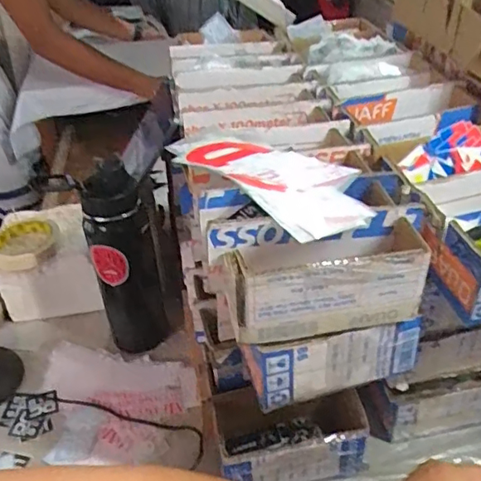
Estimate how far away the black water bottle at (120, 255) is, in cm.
69.3
